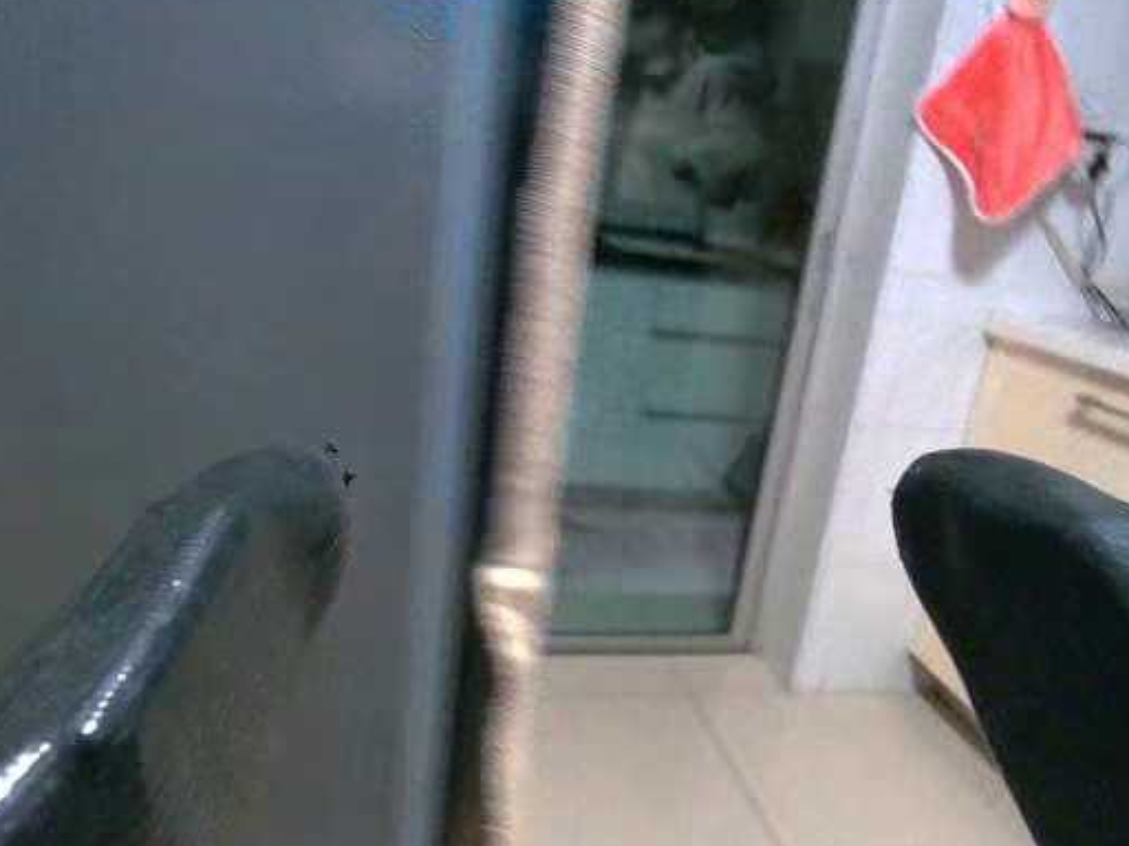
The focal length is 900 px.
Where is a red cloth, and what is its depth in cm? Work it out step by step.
Pixel: (1004, 117)
Edges: (957, 168), (1062, 64)
Apparent span = √((1062 − 957)² + (168 − 64)²) = 148 px
Real span ≈ 19.0 cm
Depth = focal length × real span / apparent span = 900 × 19.0 / 148 = 115.5 cm
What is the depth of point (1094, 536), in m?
0.071
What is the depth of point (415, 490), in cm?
26.4
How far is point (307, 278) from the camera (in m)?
0.238
